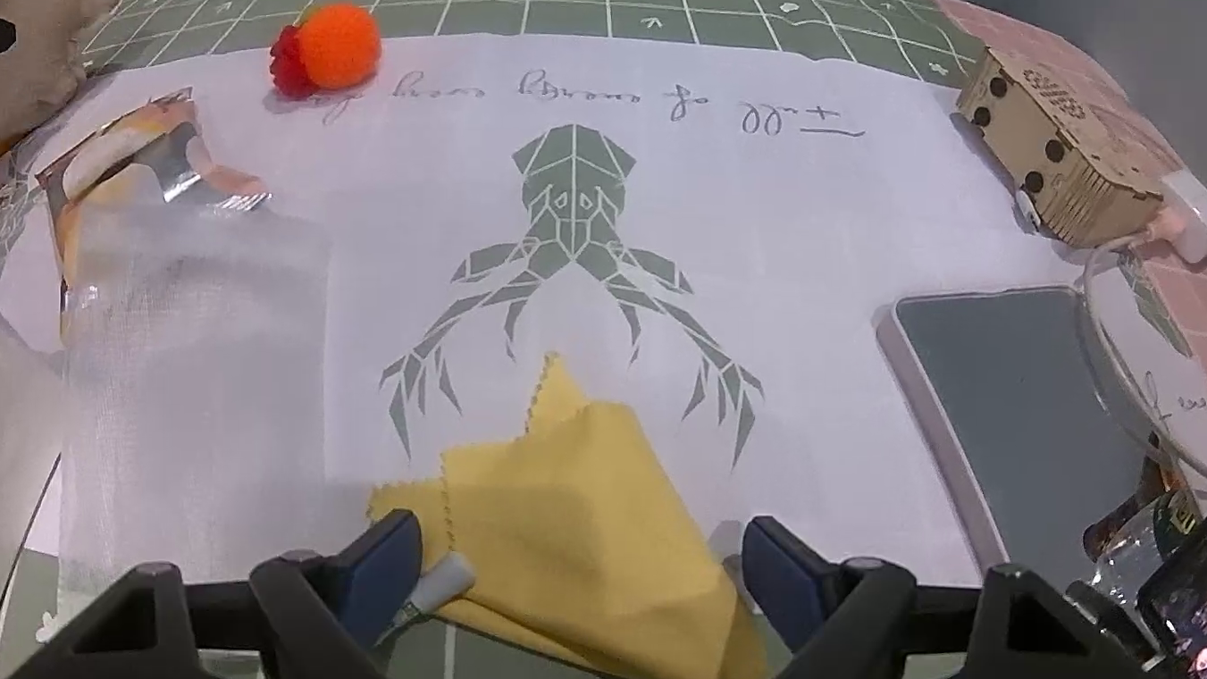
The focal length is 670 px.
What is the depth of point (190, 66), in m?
0.303
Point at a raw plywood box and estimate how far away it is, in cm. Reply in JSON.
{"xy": [1084, 186], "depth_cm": 22.5}
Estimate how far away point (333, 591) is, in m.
0.099
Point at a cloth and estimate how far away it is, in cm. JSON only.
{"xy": [582, 545], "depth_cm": 14.6}
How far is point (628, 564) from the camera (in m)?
0.143
